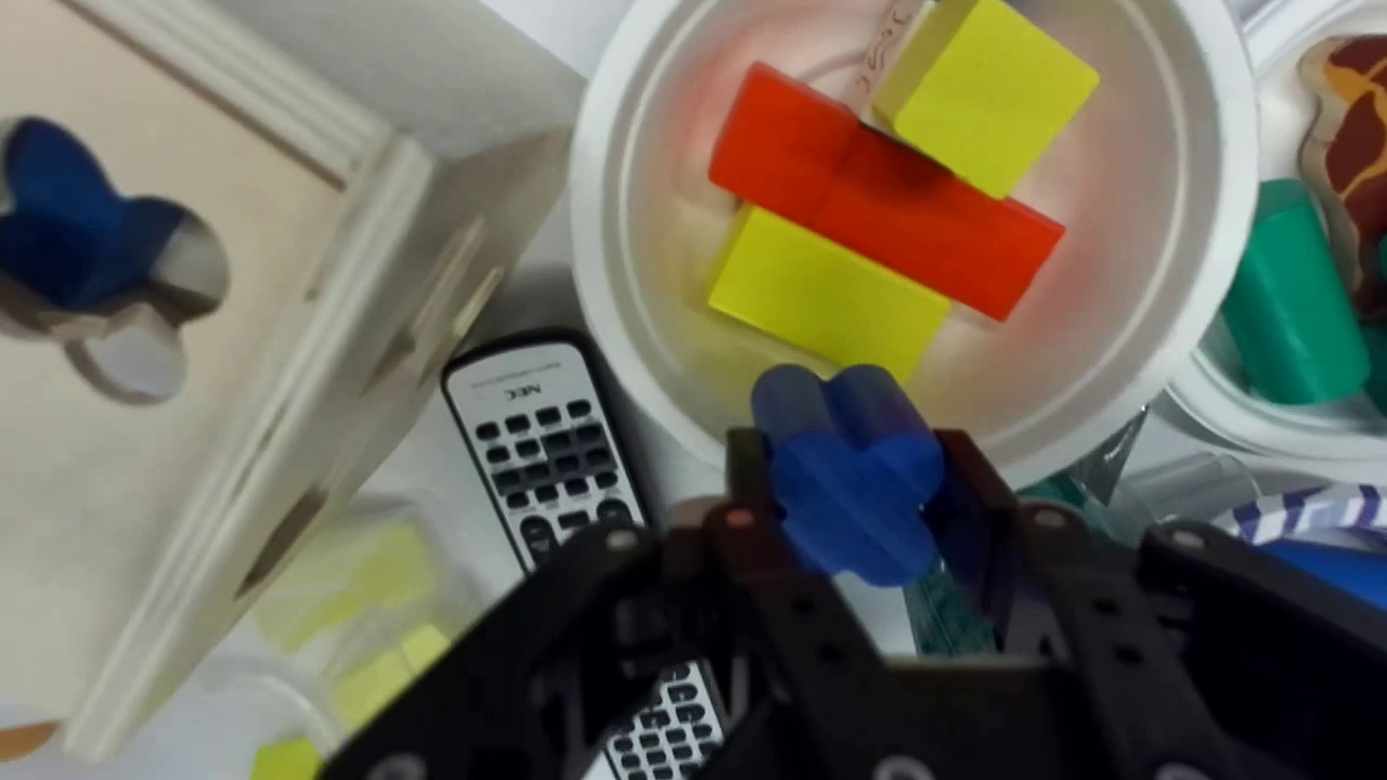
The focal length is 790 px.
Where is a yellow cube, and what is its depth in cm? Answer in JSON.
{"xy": [989, 88], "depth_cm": 16.0}
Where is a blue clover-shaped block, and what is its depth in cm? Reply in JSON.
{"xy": [854, 445], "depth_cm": 15.9}
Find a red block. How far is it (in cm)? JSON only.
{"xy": [792, 128], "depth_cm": 19.3}
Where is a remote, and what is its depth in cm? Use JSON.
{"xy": [522, 386], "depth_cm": 24.4}
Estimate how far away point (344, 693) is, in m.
0.303
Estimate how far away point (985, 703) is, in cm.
9.0
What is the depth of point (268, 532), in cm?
14.8
